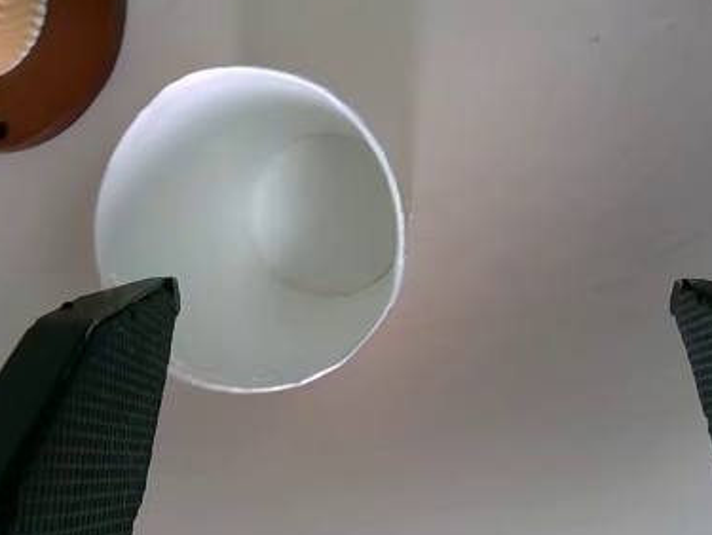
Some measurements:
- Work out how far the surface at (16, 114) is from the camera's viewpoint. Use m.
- About 0.252 metres from the camera.
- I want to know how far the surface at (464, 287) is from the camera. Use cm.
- I'd estimate 24.3 centimetres.
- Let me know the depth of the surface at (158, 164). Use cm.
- About 18.2 centimetres.
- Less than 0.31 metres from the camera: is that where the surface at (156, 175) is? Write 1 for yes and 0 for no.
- 1
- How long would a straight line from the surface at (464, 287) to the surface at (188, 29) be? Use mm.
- 127 millimetres
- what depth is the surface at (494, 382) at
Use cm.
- Around 24.4 centimetres.
